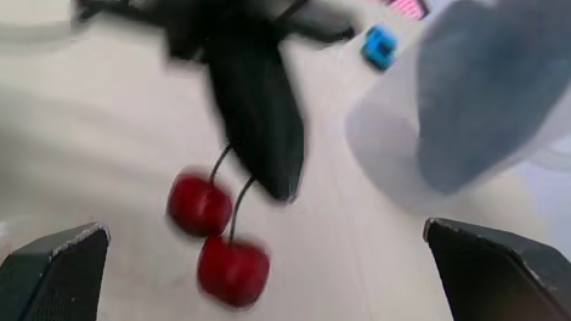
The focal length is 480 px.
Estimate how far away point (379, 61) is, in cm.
64.2
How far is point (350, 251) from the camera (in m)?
0.440
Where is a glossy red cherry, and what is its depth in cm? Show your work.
Pixel: (199, 207)
Opposite edges: (170, 191), (228, 220)
Apparent span = sqrt((228 - 170)^2 + (220 - 191)^2) = 65 px
True span ≈ 2.6 cm
Distance = focal length * true span / apparent span = 480 * 2.6 / 65 = 19.2 cm
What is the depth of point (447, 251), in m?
0.094
